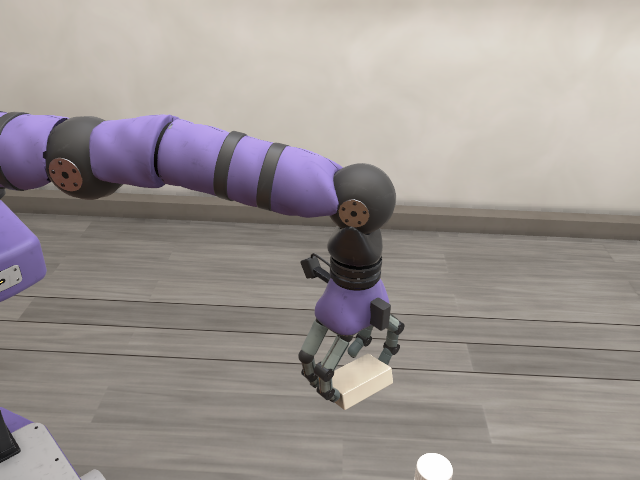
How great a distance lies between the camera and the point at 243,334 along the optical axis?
2.16 meters

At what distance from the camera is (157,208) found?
2837 mm

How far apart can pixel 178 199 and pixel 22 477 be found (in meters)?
1.68

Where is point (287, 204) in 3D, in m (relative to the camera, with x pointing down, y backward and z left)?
(-0.038, -0.633, 0.034)

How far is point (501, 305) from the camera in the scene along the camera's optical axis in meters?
2.35

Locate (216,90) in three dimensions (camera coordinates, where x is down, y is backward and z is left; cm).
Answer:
(-65.9, -263.3, 45.6)

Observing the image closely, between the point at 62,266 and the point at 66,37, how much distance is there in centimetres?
97.4

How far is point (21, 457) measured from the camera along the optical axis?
1384 millimetres

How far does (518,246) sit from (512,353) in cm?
76.7

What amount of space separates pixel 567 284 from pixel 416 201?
30.67 inches

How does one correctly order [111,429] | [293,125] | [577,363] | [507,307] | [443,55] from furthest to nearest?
[293,125], [443,55], [507,307], [577,363], [111,429]

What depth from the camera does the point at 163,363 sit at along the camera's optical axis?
2.02 metres

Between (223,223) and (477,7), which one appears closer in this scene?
(477,7)

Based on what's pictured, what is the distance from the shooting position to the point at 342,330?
2.243 ft

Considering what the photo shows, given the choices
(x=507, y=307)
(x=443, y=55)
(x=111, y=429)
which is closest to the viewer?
(x=111, y=429)

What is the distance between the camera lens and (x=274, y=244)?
269.8 cm

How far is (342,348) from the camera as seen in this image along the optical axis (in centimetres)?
69.5

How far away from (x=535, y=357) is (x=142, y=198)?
187.5 centimetres

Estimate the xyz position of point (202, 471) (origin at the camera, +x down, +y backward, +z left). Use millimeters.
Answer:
(643, -1658, 326)

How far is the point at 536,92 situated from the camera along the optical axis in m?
2.58

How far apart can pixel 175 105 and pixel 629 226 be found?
216.2 centimetres

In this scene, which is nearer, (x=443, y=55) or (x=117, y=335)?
(x=117, y=335)

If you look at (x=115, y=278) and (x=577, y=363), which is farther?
(x=115, y=278)
